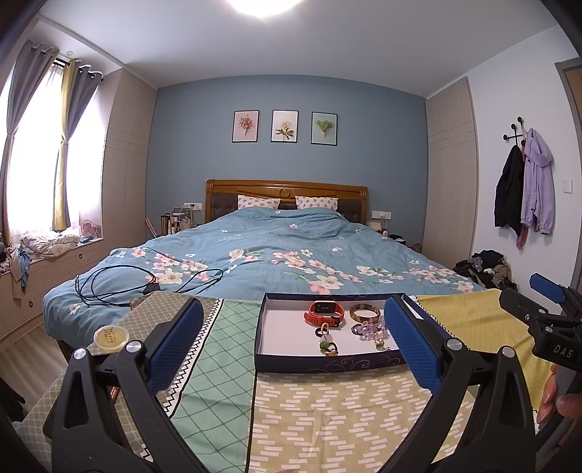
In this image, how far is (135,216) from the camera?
2.302 metres

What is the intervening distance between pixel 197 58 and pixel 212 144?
1.093m

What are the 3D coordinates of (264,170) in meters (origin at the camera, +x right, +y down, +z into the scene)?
(-0.300, -0.745, 2.441)

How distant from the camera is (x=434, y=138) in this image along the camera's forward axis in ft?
7.145

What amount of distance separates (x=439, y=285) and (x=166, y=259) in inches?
47.89

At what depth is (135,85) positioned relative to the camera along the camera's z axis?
1745mm

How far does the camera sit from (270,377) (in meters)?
0.242

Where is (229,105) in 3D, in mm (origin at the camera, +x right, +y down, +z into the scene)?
(-746, -1577, 2302)

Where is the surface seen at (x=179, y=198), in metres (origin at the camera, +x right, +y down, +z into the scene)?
(-1.371, -0.463, 2.495)

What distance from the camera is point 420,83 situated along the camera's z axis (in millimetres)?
1897

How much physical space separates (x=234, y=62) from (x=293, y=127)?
3.523 ft

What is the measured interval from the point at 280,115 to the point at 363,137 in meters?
1.008

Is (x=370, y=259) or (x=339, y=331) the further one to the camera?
(x=370, y=259)

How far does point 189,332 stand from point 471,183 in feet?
8.029

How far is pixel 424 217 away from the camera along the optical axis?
2530mm

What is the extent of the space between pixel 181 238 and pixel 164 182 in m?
1.671

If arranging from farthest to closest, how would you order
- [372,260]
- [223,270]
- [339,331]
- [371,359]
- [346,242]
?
1. [346,242]
2. [372,260]
3. [223,270]
4. [339,331]
5. [371,359]

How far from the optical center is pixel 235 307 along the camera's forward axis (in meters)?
0.418

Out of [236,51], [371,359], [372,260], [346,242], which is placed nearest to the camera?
[371,359]

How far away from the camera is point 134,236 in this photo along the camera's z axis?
229.3cm

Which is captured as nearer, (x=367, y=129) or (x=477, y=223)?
(x=477, y=223)

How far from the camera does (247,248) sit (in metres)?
1.041

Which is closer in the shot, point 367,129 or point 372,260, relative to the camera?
point 372,260
